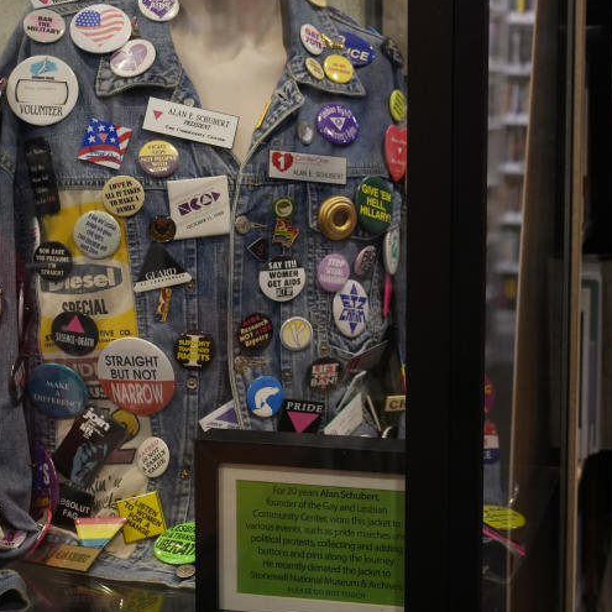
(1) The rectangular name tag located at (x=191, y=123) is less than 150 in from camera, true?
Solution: yes
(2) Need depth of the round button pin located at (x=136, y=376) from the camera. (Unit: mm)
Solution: 1543
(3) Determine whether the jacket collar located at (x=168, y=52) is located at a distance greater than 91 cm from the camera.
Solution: yes
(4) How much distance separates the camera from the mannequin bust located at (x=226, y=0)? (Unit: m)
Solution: 1.515
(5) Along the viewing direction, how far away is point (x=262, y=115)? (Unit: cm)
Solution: 151.8
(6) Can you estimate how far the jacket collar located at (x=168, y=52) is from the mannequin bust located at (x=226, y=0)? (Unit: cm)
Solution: 7.0
